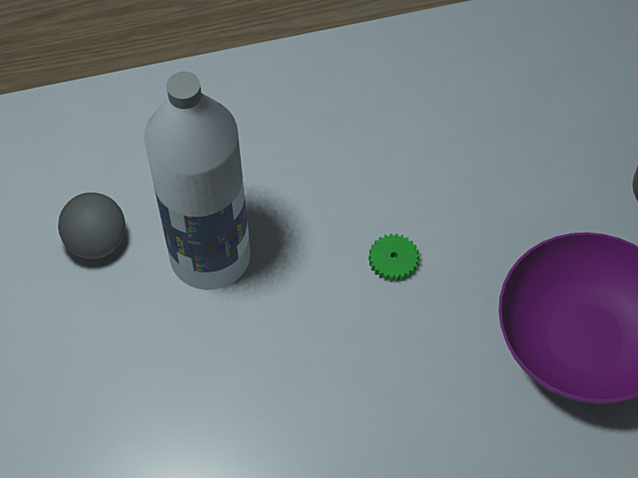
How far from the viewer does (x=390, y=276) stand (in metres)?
1.439

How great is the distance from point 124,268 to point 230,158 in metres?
0.261

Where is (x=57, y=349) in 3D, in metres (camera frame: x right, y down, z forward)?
(-0.273, 0.116, 1.412)

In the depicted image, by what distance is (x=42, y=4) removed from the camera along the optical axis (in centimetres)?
248.2

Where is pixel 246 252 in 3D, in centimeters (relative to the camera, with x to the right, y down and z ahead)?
(-7.7, 1.5, 143.7)

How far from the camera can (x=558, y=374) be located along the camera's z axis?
4.546 ft

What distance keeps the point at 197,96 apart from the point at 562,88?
0.545 m

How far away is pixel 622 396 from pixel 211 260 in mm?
437

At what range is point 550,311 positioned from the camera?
1.425m

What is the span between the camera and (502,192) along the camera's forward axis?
4.933ft

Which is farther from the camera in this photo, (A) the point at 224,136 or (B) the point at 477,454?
(B) the point at 477,454

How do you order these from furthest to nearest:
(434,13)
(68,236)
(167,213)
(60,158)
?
1. (434,13)
2. (60,158)
3. (68,236)
4. (167,213)

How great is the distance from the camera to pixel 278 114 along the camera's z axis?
1.557 metres

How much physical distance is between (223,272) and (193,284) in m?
0.042

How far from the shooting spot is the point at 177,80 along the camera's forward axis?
3.934ft

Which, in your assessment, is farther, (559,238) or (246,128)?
(246,128)

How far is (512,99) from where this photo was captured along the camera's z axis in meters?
1.565
